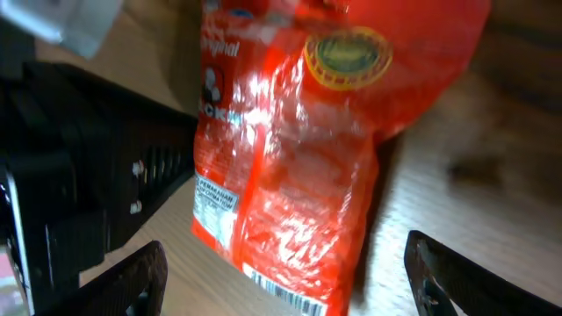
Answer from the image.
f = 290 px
Is the separation between the bag at (x=319, y=86) and the tool tip below 3 centimetres? Answer: no
